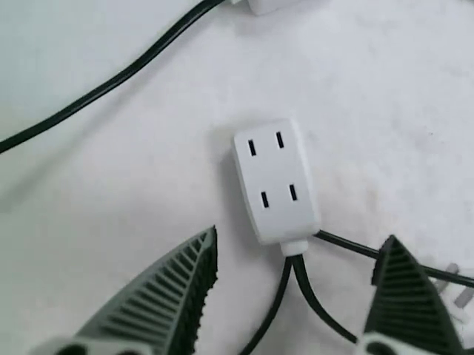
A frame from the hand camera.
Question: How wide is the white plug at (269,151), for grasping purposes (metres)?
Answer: 0.029

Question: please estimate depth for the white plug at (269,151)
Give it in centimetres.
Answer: 14.1

